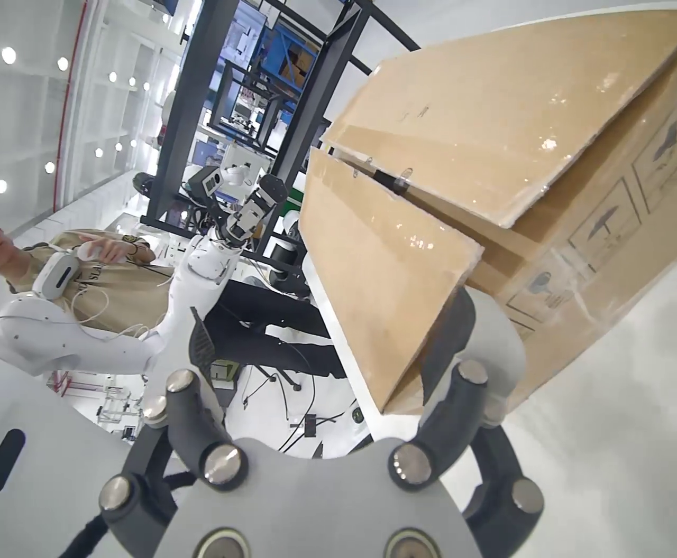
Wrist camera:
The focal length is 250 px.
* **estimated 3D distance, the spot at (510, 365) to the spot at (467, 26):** 2064 millimeters
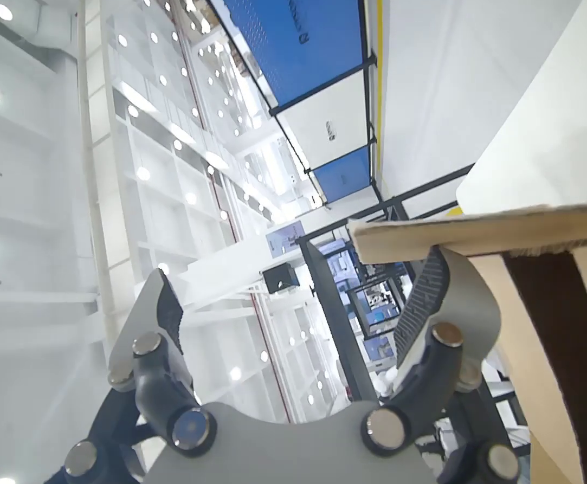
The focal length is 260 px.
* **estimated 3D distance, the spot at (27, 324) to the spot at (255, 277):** 2323 millimeters
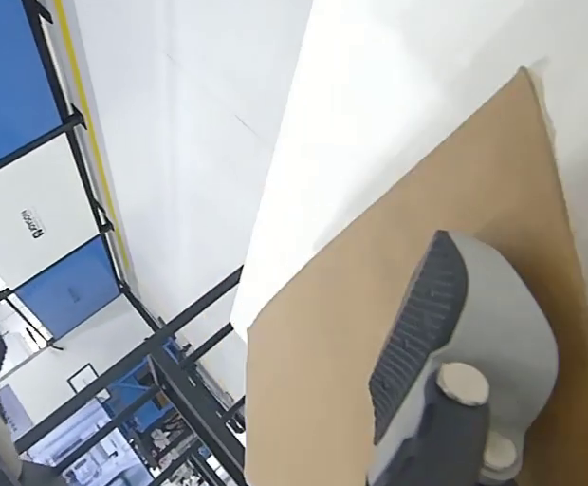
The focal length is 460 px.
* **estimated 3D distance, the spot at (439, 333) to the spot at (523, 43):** 141 millimeters
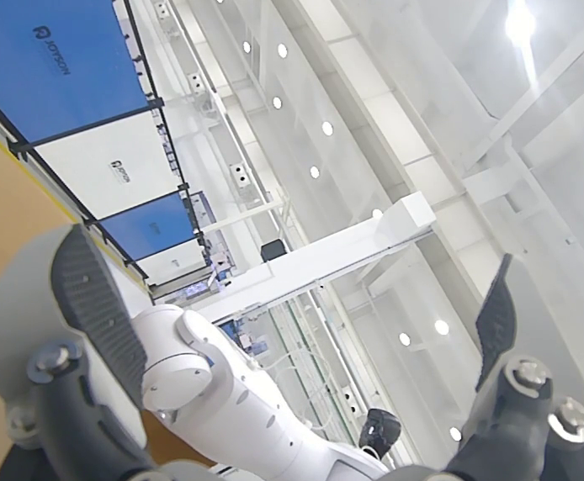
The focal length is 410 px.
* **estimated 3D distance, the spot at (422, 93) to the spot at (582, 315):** 3738 millimeters
